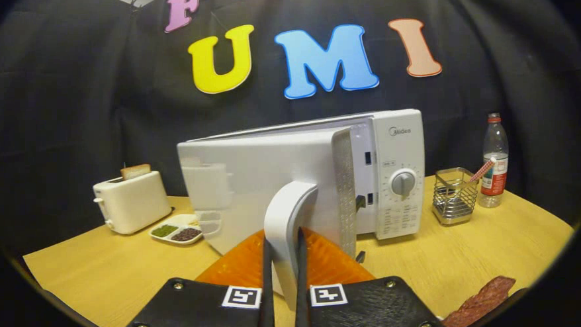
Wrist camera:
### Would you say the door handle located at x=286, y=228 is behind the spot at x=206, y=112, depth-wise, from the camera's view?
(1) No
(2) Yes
1

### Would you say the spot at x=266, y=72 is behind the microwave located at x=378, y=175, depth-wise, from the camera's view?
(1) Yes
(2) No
1

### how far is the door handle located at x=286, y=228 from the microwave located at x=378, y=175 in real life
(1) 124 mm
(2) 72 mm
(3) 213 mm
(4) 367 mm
3

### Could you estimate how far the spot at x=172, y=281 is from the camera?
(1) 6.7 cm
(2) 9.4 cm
1

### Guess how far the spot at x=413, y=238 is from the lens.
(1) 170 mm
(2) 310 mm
2

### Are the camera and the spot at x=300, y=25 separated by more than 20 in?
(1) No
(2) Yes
2

